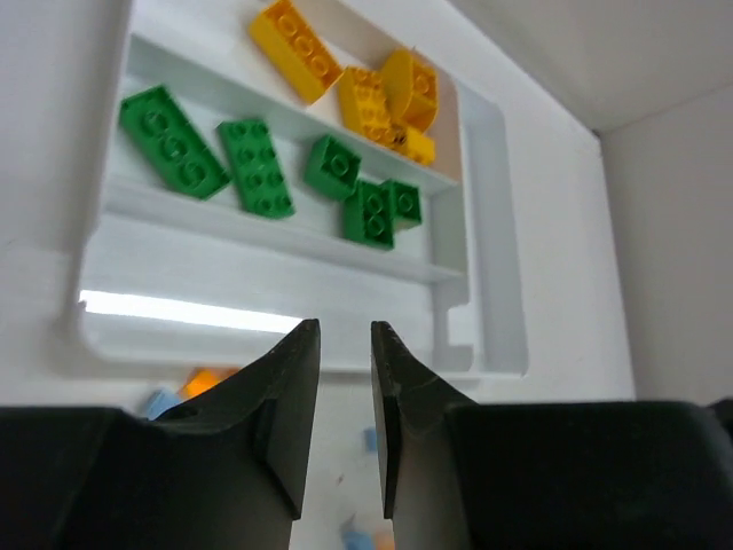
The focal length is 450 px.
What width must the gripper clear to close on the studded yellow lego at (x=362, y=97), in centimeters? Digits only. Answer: 3.5
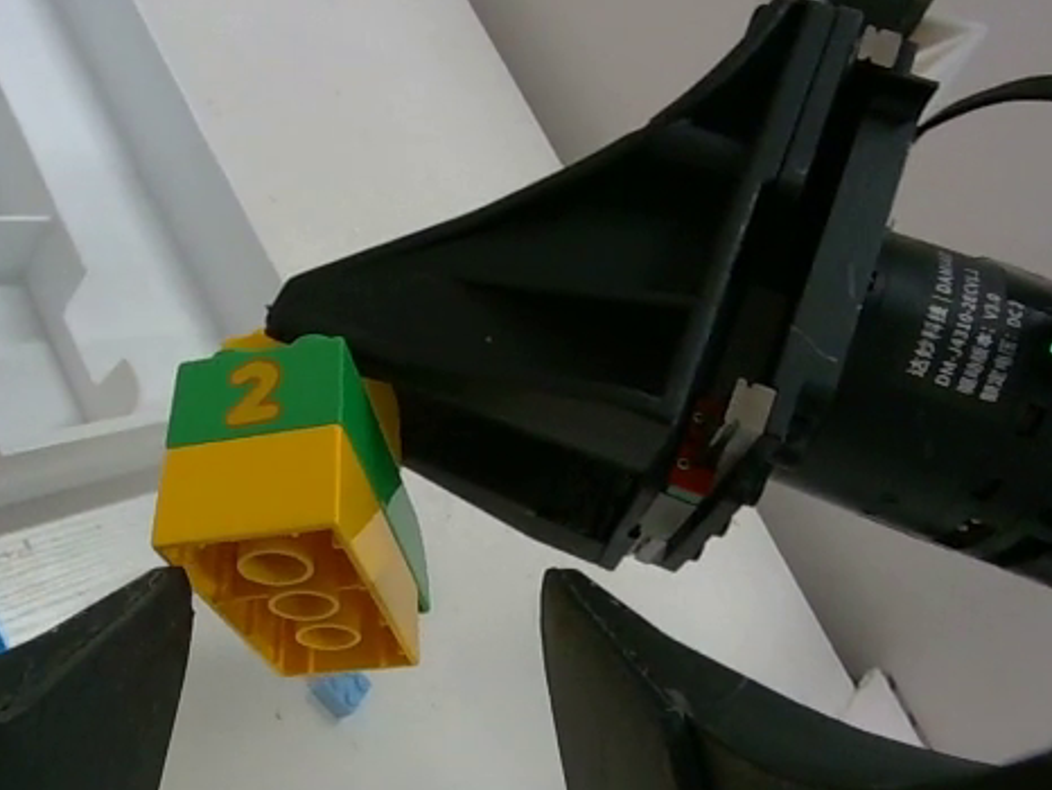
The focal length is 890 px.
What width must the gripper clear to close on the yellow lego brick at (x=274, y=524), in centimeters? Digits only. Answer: 3.6
